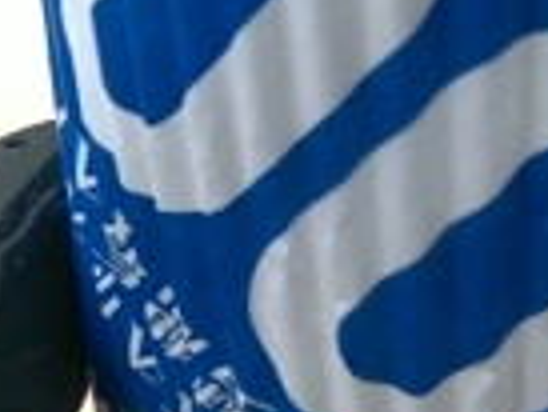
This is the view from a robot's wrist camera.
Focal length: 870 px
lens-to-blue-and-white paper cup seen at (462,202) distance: 6cm
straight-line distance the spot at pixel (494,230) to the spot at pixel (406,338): 1cm
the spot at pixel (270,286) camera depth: 6cm
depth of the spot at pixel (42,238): 8cm
